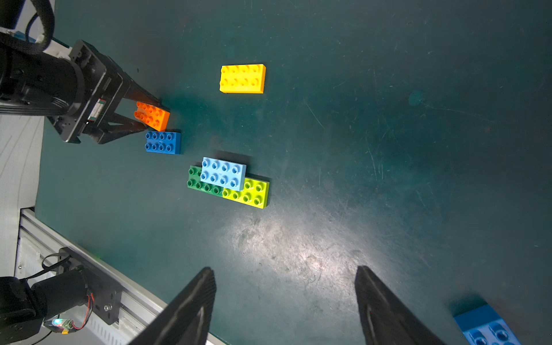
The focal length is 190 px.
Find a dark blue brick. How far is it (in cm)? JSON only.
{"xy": [162, 142], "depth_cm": 31.5}
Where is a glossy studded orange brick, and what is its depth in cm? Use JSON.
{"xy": [152, 116], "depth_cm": 30.9}
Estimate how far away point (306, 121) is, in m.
0.241
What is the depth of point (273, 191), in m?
0.254
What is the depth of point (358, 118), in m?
0.221
